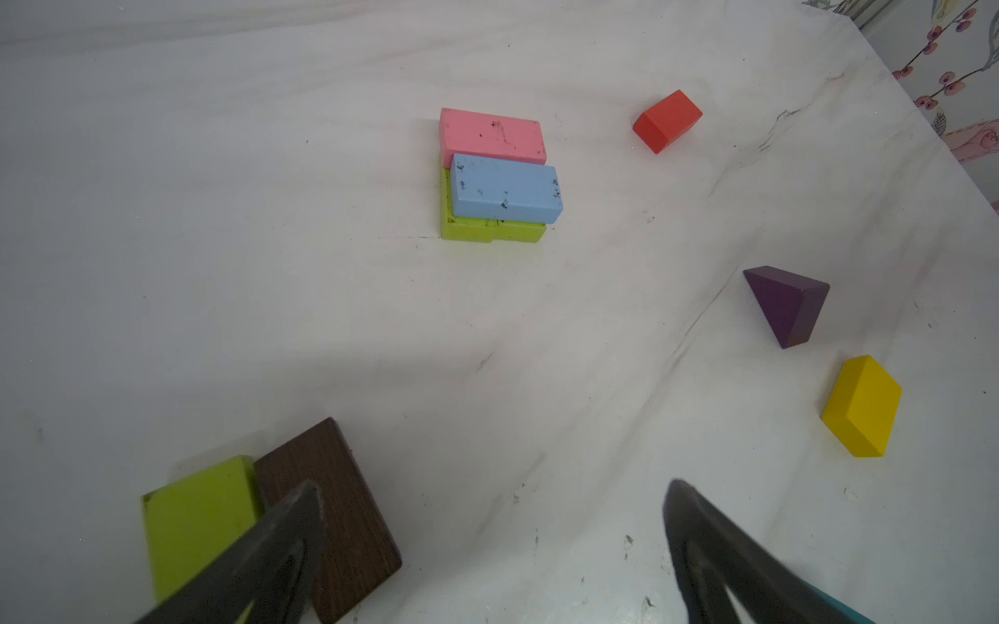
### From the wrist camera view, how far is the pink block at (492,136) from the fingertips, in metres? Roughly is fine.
approx. 0.18 m

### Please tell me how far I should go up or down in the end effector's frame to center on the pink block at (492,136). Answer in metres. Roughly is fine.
up by 0.08 m

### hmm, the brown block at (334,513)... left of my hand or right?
left

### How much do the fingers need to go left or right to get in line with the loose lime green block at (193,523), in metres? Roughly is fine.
left by 0.10 m

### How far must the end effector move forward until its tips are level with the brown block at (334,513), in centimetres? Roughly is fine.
approx. 2 cm

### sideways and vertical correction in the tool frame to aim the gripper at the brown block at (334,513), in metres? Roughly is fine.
left by 0.06 m, down by 0.04 m

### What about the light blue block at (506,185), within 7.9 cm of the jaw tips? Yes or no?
no

